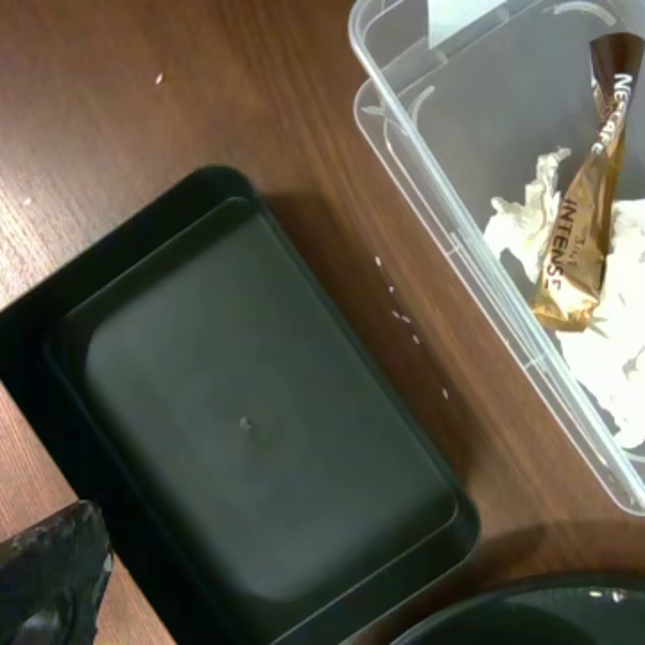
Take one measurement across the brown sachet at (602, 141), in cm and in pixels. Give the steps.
Real span ≈ 16.9 cm
Edges: (559, 328), (627, 35)
Apparent span = √((627 - 559)² + (328 - 35)²) = 301 px
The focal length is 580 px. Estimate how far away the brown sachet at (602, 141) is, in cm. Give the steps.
Distance from the camera = focal length × real span / apparent span = 580 × 16.9 / 301 = 32.6 cm
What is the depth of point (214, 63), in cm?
37.6
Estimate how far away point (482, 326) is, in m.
0.368
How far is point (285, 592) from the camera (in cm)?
36.7
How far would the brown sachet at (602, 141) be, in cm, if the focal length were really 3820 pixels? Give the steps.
Distance from the camera = focal length × real span / apparent span = 3820 × 16.9 / 301 = 214.5 cm
